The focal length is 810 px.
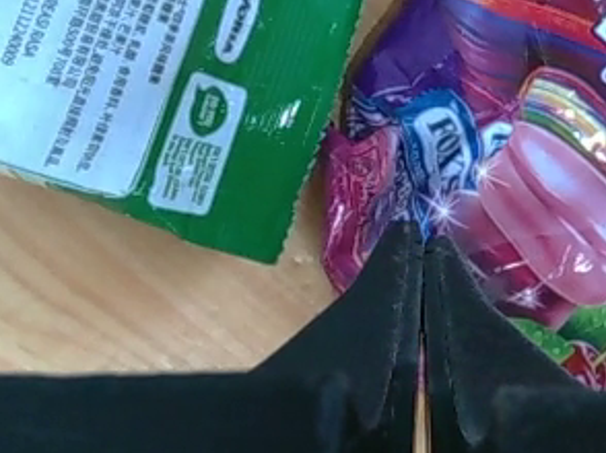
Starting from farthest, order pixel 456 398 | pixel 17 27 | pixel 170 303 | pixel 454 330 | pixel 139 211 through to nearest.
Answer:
pixel 170 303, pixel 139 211, pixel 17 27, pixel 454 330, pixel 456 398

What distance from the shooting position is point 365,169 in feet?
0.60

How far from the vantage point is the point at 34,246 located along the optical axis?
0.18 metres

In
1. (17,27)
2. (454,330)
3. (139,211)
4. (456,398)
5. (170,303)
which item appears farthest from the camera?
(170,303)

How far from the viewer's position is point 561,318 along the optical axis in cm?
19.6

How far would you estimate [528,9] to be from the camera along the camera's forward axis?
7.25 inches

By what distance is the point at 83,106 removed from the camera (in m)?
0.16

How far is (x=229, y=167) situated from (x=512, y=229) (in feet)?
0.22

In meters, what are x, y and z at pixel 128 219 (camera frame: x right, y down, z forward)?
(-0.037, -0.002, 0.185)

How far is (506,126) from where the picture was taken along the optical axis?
7.26 inches

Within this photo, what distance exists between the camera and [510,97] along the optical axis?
7.21 inches

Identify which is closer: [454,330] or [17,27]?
[454,330]

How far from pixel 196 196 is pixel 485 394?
10.9 cm

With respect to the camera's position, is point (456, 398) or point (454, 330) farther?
point (454, 330)

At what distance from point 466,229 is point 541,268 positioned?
0.02 m

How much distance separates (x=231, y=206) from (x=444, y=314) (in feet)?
0.28

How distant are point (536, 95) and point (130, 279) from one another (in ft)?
0.34

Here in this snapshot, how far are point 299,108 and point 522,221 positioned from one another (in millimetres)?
60

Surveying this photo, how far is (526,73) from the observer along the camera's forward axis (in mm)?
184

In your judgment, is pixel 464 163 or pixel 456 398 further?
pixel 464 163

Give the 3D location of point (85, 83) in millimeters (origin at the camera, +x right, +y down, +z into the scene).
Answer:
(-40, -27, 154)

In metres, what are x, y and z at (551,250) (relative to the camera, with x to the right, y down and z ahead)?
(0.060, 0.006, 0.191)

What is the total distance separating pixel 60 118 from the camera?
15.5 cm
